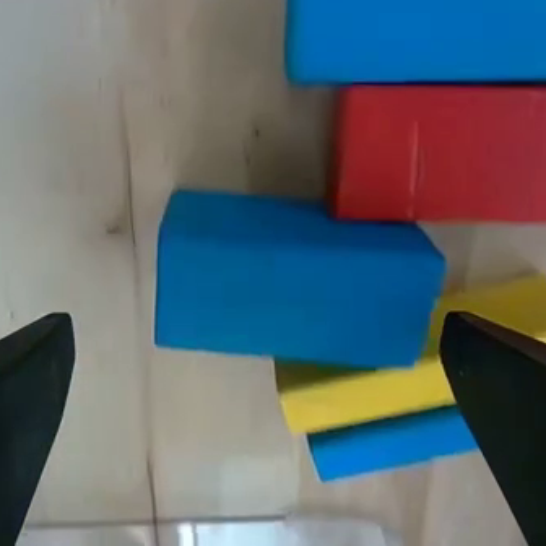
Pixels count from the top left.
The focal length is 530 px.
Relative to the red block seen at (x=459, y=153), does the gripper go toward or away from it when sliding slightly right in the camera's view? Toward
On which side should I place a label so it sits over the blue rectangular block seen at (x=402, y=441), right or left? Right
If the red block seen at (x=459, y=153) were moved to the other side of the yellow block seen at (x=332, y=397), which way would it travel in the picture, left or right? Left
